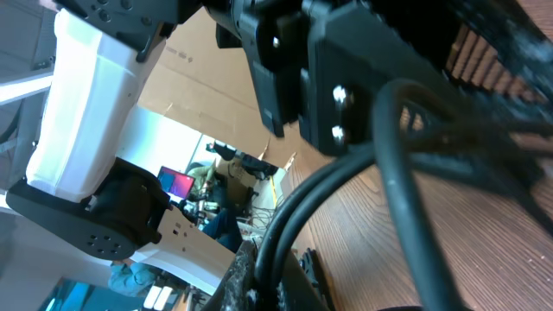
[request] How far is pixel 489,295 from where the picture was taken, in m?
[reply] 0.289 metres
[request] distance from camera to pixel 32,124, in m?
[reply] 3.262 metres
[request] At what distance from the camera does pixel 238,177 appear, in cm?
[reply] 362.2 centimetres
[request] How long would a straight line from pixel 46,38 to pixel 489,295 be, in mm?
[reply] 3783 millimetres
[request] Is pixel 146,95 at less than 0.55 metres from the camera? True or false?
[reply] false
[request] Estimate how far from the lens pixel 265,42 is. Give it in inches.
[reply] 4.1 inches
